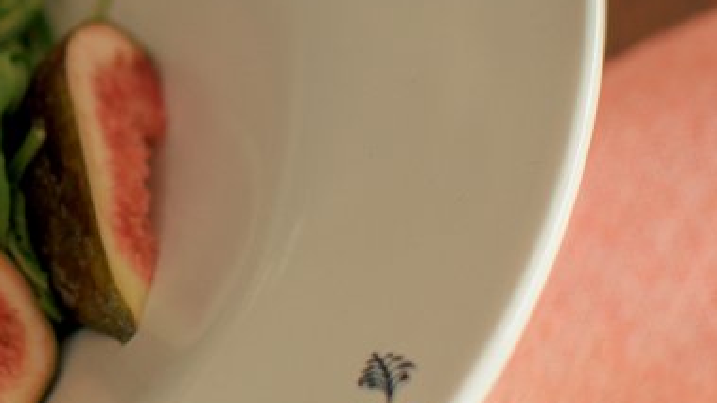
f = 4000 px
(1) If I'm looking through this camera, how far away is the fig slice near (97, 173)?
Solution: 50.0 centimeters
